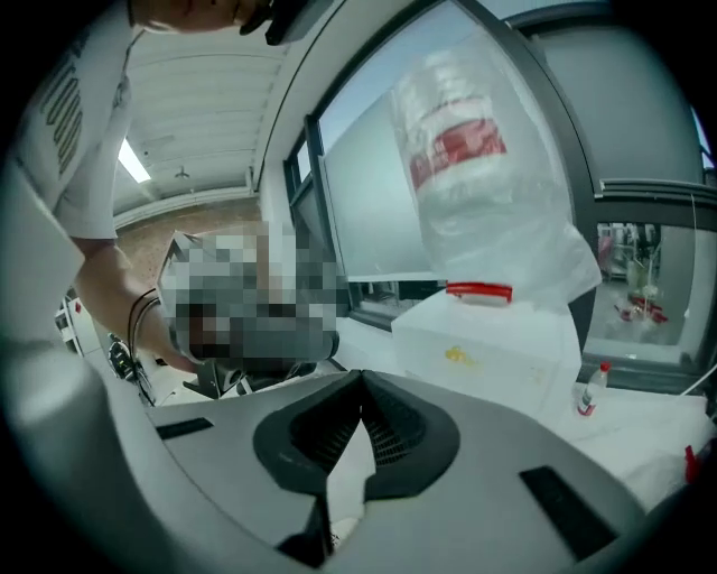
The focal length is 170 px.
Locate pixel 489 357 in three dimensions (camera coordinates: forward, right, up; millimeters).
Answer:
(181, 167, -90)

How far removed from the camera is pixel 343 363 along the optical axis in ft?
4.650

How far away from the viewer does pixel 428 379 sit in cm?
27.3

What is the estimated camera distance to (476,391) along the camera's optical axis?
19.9cm

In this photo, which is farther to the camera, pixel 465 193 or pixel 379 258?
pixel 379 258

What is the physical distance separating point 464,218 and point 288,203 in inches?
99.48

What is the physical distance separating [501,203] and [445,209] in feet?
0.271

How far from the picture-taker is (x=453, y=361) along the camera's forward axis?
0.226 metres

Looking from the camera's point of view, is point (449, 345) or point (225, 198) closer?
point (449, 345)

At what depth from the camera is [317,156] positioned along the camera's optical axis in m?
1.415

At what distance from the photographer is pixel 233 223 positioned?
2536 millimetres

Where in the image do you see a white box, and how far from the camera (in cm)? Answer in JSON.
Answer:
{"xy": [492, 342], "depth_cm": 18.0}

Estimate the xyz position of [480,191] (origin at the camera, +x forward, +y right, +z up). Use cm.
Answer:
(17.6, 15.5, 12.6)

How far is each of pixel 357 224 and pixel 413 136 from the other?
1.121 m

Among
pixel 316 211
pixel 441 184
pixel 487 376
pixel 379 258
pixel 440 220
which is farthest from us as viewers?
pixel 316 211

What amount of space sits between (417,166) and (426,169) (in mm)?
28

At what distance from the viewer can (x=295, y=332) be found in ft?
0.411

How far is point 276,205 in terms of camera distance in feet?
6.810
